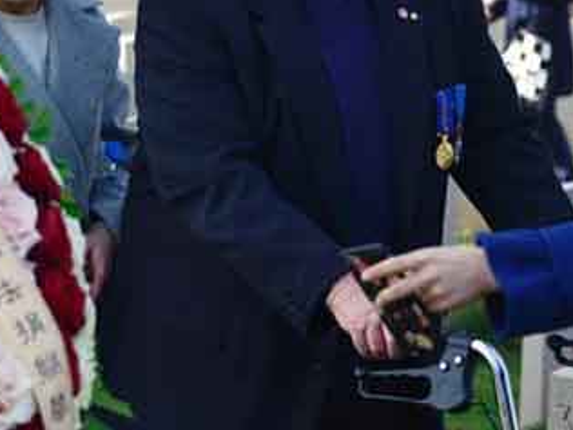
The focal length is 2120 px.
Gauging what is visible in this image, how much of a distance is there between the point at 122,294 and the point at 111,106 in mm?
670

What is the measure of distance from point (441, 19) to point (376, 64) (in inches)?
7.4

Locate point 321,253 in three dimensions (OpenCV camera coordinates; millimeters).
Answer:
(63, 68, 3782)

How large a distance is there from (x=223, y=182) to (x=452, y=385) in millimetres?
589

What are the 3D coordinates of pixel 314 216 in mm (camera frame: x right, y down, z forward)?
(54, 3, 4095)

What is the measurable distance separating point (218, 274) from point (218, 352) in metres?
0.15

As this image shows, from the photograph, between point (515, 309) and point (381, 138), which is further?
point (381, 138)

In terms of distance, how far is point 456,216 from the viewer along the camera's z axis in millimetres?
10977

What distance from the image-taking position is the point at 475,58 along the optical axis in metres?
4.35

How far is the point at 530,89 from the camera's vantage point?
12732 mm

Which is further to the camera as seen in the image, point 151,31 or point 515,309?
point 151,31

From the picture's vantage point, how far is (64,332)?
3157 millimetres

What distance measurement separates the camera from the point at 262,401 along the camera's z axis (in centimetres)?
410

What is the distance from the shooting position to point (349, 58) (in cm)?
415

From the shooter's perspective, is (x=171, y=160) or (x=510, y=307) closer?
(x=510, y=307)

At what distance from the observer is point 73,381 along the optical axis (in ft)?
10.3

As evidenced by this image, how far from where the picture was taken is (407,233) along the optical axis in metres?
4.18

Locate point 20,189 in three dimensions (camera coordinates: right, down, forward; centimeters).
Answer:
(-40, -4, 322)

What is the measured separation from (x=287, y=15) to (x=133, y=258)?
61 cm

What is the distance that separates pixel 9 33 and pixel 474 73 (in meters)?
1.02

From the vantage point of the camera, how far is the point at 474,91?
4.37m
